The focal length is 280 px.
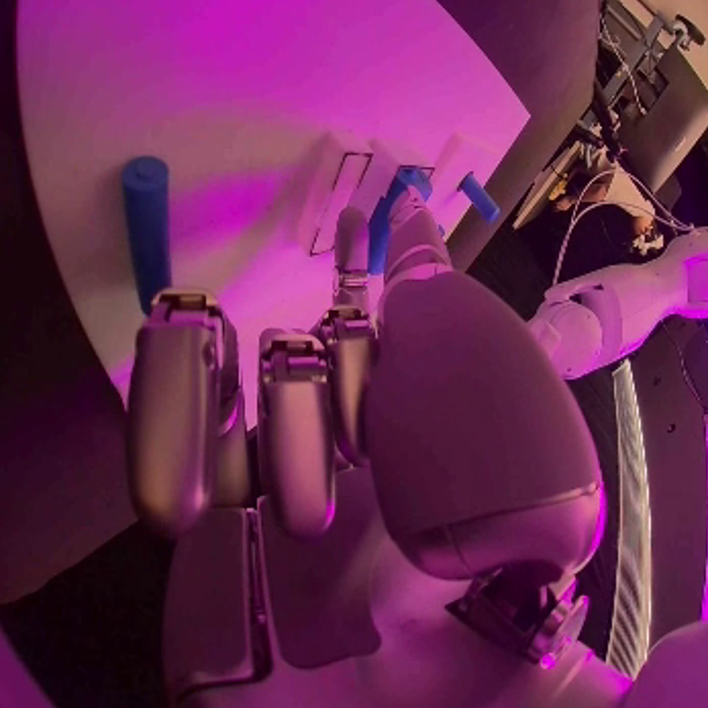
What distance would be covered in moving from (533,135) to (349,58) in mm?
356

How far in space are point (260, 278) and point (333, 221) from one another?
0.162 ft

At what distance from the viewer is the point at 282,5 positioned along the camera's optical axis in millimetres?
52

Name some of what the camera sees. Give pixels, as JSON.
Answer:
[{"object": "block", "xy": [143, 221]}]

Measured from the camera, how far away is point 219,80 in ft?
0.199

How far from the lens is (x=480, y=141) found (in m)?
0.189

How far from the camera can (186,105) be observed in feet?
0.197

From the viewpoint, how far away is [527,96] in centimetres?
18.2

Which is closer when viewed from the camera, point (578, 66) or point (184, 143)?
point (184, 143)

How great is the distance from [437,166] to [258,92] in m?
0.145

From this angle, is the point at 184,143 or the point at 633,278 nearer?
the point at 184,143

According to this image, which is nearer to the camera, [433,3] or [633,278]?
[433,3]

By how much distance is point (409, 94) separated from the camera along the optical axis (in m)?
0.109

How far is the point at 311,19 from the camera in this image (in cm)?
6.0

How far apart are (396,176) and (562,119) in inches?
18.08

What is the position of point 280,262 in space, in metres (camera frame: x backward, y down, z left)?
(-0.149, -0.040, 0.042)

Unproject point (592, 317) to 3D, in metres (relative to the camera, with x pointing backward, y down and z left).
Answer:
(-0.243, -0.025, -0.279)

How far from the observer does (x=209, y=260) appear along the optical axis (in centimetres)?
11.3
